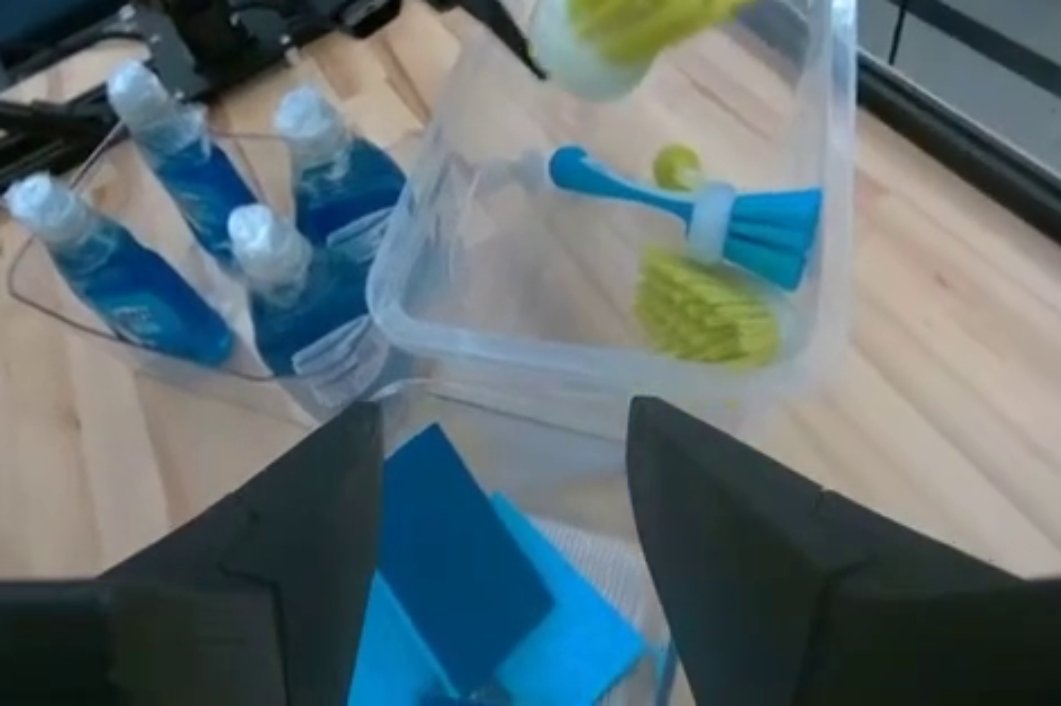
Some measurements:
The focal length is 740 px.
1. distance from camera to the blue brush at [766, 242]? No need to be exact.
0.27m
2. Edge to edge, how wide is the blue sponge at [454, 567]? No need to be exact.
0.06m
3. what length is the blue sponge at [454, 567]
No need to be exact.
0.10m
4. Find the depth of the blue sponge at [454, 567]. No need to be exact.
0.33m
